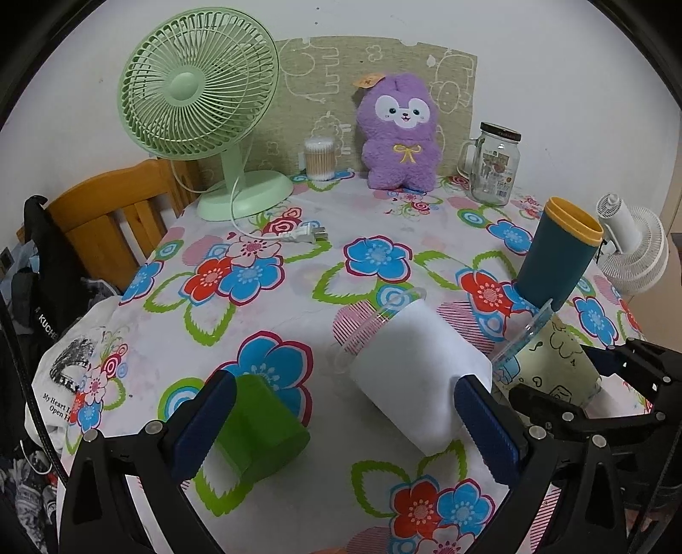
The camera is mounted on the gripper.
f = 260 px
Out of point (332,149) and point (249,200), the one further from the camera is point (332,149).
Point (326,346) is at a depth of 20.4 cm.
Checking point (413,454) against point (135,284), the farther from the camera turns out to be point (135,284).
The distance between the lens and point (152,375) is 18.0 cm.
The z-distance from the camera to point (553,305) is 21.0 cm.
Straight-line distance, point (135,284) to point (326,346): 27.4 cm.
